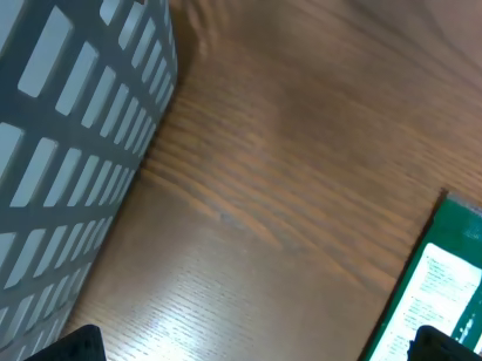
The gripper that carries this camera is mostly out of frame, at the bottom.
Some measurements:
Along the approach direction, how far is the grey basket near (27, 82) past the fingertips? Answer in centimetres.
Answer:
4.4
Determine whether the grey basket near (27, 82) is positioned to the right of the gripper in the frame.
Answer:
no
